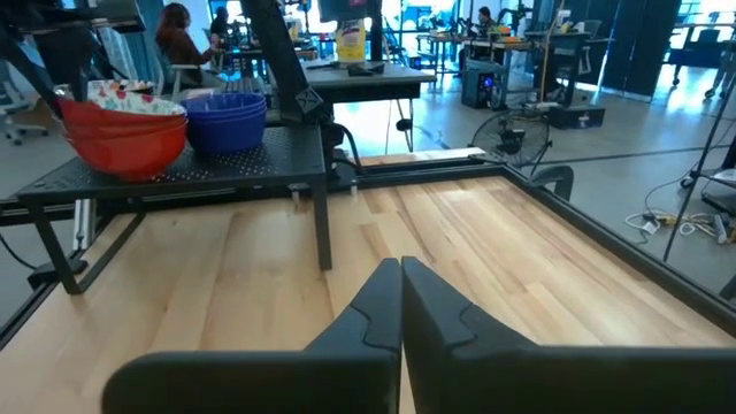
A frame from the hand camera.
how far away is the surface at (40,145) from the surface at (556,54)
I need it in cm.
Straight line: 525.8 cm.
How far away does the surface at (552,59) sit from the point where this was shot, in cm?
Roughly 412.3 cm.
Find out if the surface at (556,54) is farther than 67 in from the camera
Yes
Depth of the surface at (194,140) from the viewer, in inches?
18.8 in.
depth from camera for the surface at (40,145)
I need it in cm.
It's about 344.7 cm away.
